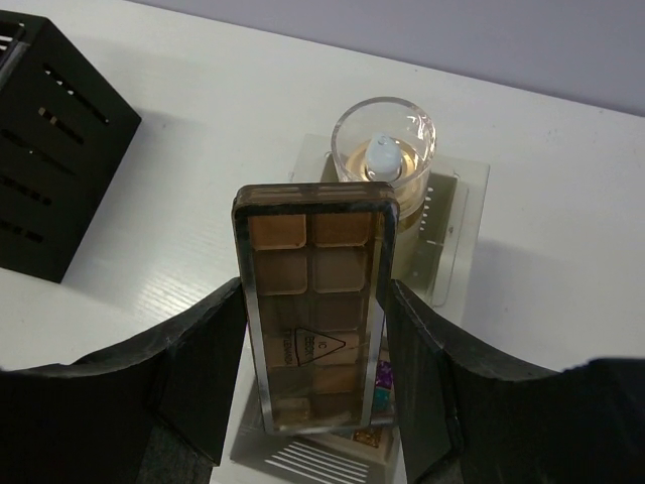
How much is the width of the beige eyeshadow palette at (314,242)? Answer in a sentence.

The estimated width of the beige eyeshadow palette at (314,242) is 49 mm.

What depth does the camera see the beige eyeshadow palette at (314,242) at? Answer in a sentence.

In this image, the depth of the beige eyeshadow palette at (314,242) is roughly 127 mm.

